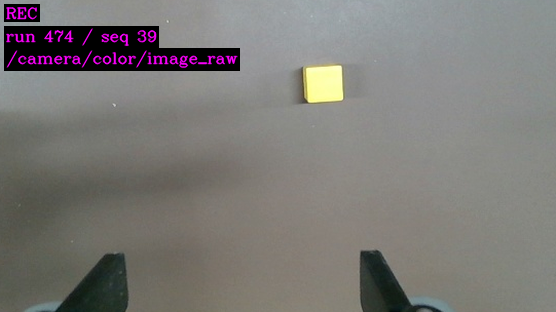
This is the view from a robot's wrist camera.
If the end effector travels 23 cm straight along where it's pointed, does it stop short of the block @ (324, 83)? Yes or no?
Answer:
Yes
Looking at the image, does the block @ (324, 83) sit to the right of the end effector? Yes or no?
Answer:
Yes
